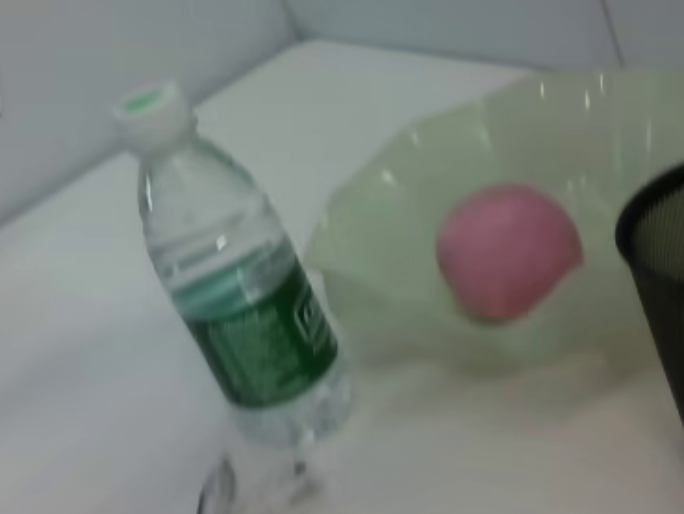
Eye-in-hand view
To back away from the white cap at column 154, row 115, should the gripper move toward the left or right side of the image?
right
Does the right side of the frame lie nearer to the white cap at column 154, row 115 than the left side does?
no
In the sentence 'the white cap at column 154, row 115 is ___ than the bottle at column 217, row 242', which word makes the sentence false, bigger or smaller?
bigger
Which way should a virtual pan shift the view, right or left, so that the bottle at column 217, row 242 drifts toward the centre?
left
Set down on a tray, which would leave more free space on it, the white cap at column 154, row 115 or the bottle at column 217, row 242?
the white cap
